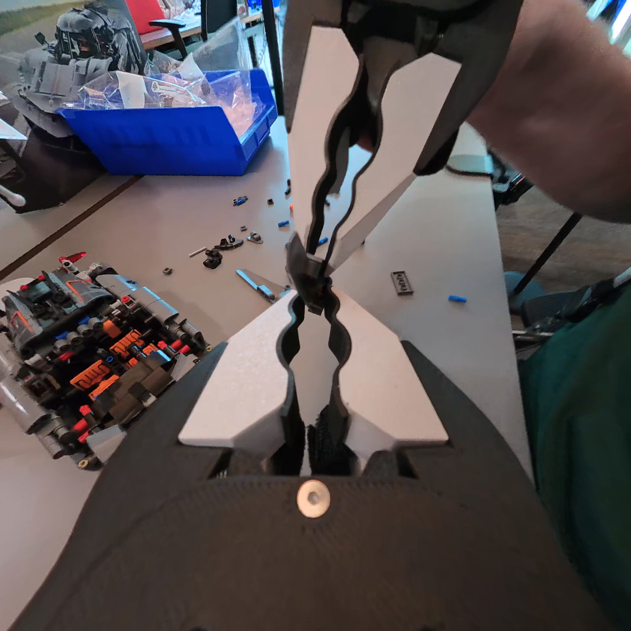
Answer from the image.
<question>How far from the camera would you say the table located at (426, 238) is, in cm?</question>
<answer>It's 32.6 centimeters away.</answer>
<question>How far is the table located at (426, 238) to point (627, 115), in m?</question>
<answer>Roughly 0.169 meters in a straight line.</answer>
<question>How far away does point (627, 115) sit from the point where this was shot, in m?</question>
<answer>Around 0.180 meters.</answer>
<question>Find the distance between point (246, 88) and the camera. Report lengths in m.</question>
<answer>Maybe 0.471 meters.</answer>
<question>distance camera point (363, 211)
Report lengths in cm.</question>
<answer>It's about 12.5 centimeters away.</answer>
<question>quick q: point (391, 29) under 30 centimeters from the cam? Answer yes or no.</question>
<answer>Yes</answer>
